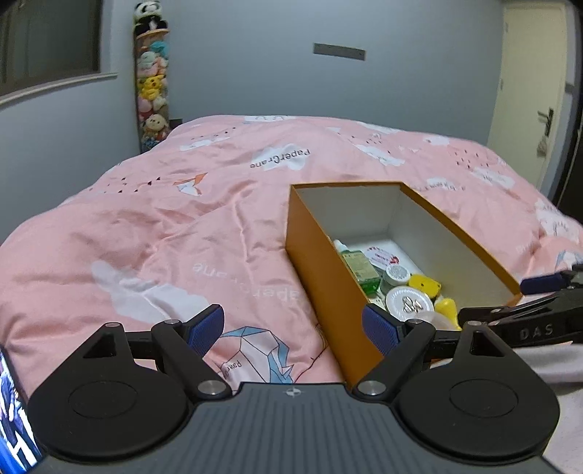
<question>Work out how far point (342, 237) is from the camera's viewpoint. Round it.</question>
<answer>48 centimetres</answer>
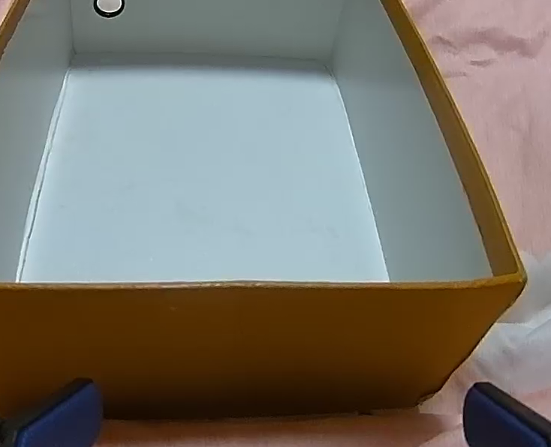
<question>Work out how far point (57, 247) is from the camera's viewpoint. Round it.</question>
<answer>30 centimetres</answer>
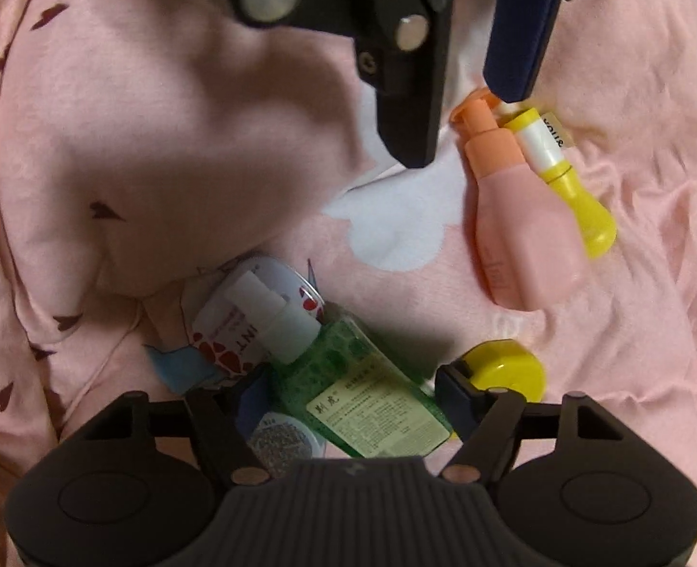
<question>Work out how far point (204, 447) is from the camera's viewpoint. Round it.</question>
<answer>7 centimetres</answer>
